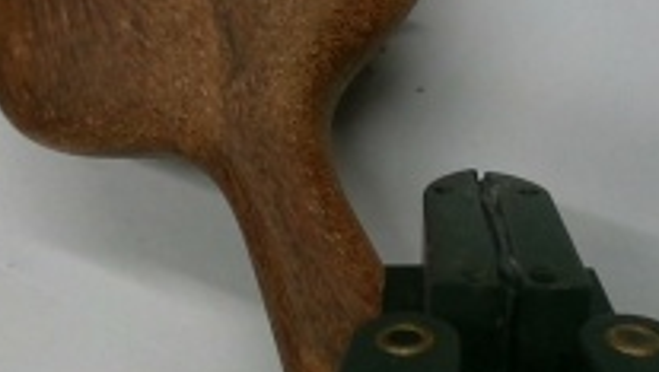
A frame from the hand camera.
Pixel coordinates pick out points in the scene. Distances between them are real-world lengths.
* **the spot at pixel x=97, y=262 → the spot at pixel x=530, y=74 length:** 94 millimeters
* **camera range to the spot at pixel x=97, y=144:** 104 millimeters
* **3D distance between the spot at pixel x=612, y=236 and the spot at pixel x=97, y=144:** 87 millimeters
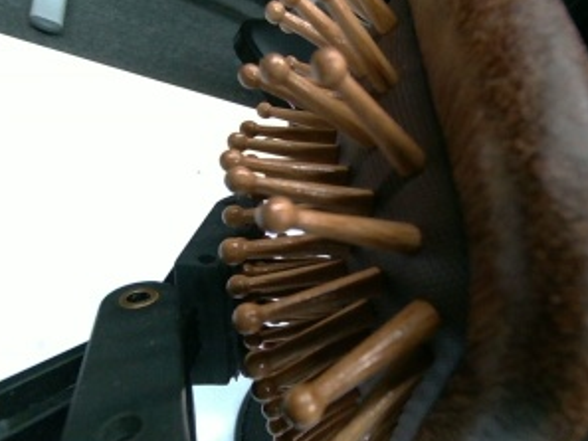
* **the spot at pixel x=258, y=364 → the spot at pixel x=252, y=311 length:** 11 millimeters
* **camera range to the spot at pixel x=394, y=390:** 64 millimeters
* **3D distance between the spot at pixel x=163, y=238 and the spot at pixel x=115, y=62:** 1146 millimeters
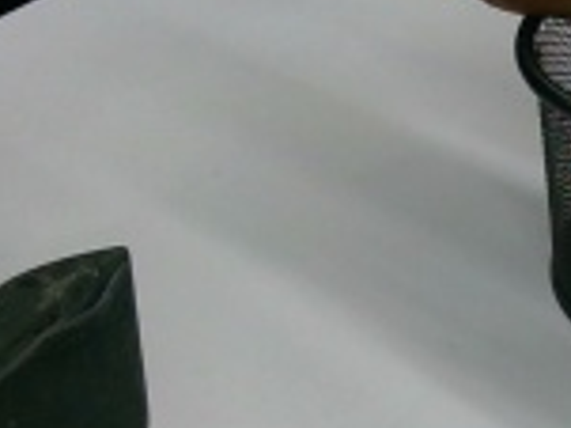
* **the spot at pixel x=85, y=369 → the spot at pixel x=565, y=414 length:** 202 millimeters
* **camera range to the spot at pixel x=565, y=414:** 241 millimeters
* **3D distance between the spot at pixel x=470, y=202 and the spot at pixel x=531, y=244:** 35 millimeters
